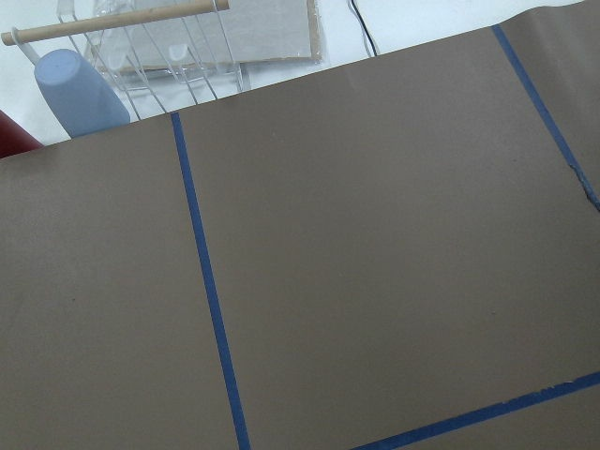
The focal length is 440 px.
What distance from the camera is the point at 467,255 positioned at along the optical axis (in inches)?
17.26

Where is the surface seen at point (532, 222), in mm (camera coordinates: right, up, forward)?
(237, 5, 446)

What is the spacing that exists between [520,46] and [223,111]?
36.1cm

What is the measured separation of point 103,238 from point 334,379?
0.922 ft

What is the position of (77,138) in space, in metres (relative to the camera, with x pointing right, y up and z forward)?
(-0.261, 0.105, 0.510)

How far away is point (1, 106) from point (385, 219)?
1.928ft

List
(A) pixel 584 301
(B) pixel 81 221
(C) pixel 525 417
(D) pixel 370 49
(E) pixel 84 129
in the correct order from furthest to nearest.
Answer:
(D) pixel 370 49
(E) pixel 84 129
(B) pixel 81 221
(A) pixel 584 301
(C) pixel 525 417

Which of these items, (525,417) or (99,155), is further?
(99,155)

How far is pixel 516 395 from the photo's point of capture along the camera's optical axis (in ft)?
1.290

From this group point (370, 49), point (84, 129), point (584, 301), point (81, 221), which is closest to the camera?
point (584, 301)

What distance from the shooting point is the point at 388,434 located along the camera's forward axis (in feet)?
1.276

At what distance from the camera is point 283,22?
0.657 meters

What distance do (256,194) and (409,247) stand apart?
0.560 feet

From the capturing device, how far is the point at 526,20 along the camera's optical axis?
528mm

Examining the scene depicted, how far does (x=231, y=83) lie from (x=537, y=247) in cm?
45.2

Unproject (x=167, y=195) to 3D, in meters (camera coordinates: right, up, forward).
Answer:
(-0.146, 0.035, 0.479)

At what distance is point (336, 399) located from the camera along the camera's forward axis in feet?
1.315

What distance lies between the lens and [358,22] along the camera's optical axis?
669 mm

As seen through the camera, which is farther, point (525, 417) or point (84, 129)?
point (84, 129)

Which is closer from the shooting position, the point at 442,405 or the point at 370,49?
the point at 442,405

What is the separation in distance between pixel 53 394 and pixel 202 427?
0.150m

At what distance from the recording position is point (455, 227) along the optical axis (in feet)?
1.473

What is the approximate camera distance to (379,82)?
1.681 ft
